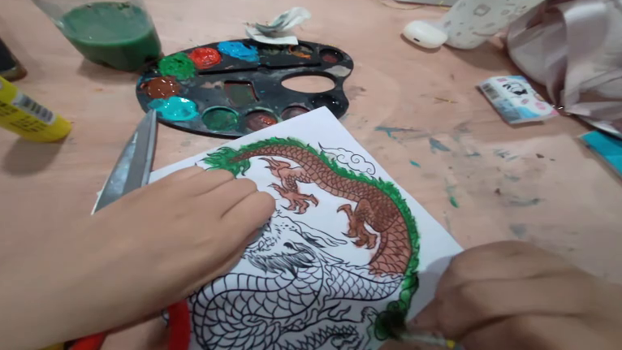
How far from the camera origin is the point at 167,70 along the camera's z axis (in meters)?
0.200

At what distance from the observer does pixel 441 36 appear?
1.007 ft

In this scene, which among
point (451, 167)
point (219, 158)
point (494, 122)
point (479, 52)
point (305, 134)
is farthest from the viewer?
point (479, 52)

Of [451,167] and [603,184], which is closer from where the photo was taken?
[451,167]

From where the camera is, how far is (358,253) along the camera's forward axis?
20.9 centimetres

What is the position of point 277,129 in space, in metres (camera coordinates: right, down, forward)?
(-0.029, -0.051, 0.212)

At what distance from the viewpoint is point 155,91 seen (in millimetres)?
191

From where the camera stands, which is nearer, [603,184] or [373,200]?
[373,200]

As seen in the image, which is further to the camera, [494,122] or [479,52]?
[479,52]

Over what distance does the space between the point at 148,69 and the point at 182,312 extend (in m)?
0.239

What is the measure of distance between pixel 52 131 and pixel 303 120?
0.190 meters

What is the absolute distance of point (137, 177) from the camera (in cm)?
16.8

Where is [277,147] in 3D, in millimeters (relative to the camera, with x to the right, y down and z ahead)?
(-28, -31, 211)

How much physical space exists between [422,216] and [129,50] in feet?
0.993

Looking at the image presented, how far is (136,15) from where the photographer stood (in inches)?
5.70

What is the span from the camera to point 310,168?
0.216m

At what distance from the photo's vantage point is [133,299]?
12.4cm

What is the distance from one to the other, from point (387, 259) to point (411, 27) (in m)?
0.346

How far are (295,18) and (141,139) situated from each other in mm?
218

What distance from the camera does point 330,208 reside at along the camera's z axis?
0.212 metres

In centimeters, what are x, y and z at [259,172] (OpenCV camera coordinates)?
(-4.2, -0.3, 20.3)

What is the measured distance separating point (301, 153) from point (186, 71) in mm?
146

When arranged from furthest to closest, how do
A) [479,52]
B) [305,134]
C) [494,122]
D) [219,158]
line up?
[479,52]
[494,122]
[305,134]
[219,158]
